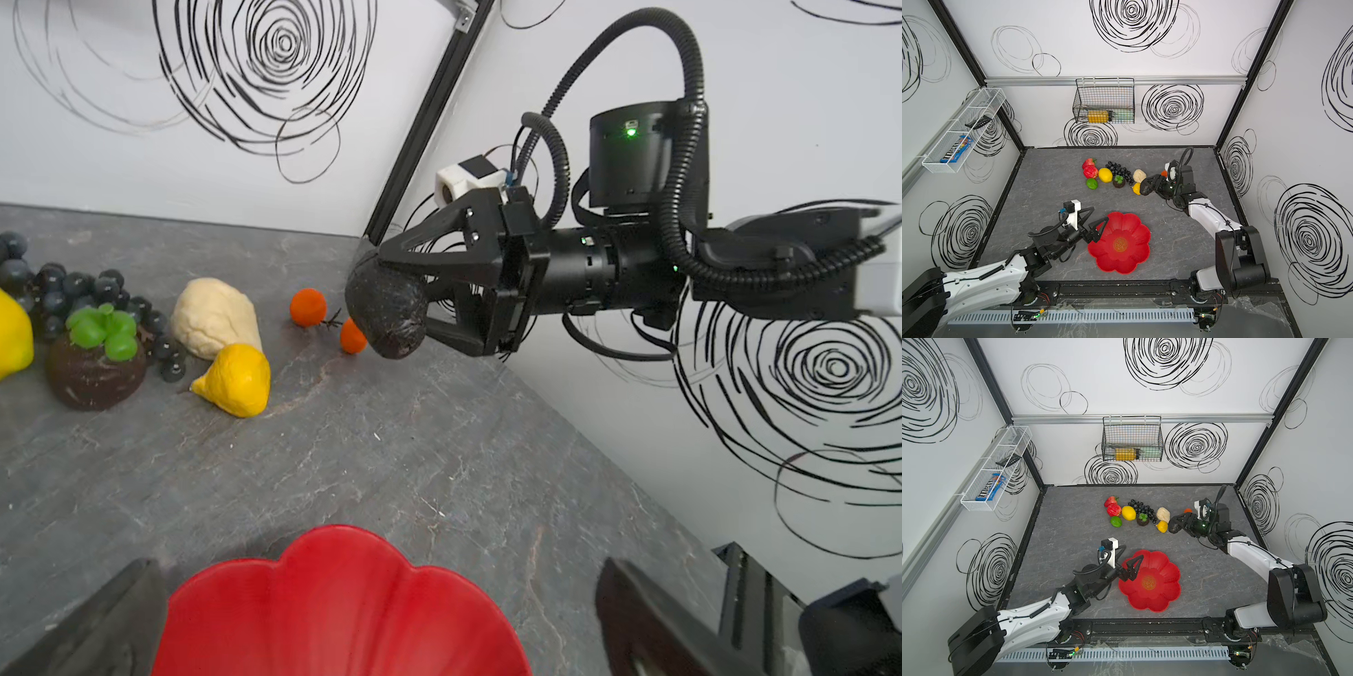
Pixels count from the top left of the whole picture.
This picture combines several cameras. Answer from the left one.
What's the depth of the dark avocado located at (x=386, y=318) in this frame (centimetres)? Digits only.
28.6
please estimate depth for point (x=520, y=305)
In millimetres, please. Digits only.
317
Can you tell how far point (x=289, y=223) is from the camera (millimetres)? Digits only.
751
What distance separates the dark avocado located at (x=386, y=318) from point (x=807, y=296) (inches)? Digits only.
9.6
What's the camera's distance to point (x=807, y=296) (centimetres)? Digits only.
29.8
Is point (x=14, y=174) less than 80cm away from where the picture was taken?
Yes.
